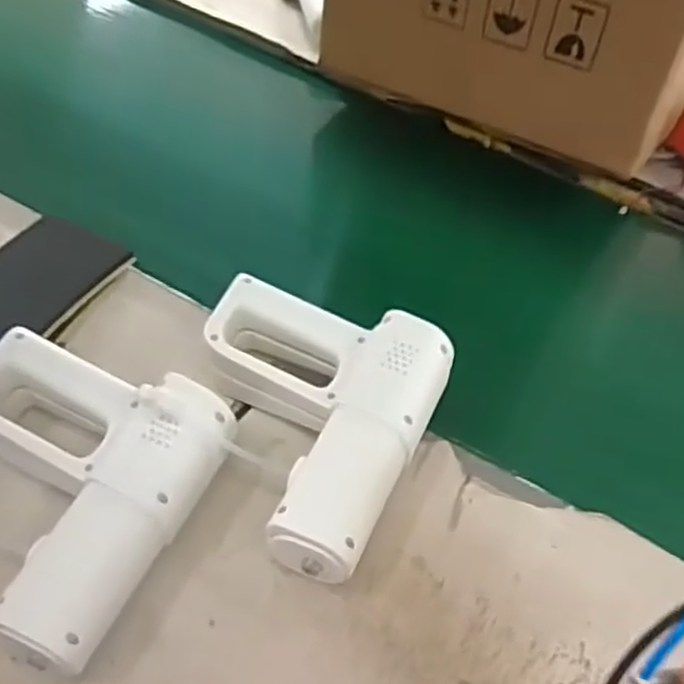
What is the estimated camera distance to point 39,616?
0.418 m

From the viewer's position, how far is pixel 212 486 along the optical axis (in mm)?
542

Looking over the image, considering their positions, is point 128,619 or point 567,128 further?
point 567,128

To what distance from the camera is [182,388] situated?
52.8 centimetres

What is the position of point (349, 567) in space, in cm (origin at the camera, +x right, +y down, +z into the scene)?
(0.5, 15.0, 46.3)

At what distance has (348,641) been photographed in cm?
46.7

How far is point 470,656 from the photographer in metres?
0.465

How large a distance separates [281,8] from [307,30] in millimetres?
74

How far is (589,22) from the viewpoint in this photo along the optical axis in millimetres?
741

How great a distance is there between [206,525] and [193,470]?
0.052m

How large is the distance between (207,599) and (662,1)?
0.624 metres

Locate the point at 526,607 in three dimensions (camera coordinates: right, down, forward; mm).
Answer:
(129, 188, 492)

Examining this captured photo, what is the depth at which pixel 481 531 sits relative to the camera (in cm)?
52.9

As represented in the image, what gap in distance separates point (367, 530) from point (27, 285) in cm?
40.6

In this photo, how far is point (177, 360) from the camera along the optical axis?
69.2 cm

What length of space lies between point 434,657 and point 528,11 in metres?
0.595

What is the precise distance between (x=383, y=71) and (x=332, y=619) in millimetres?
608

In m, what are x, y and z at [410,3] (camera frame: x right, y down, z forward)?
(0.067, -0.317, 0.819)

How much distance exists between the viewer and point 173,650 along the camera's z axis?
0.455 metres
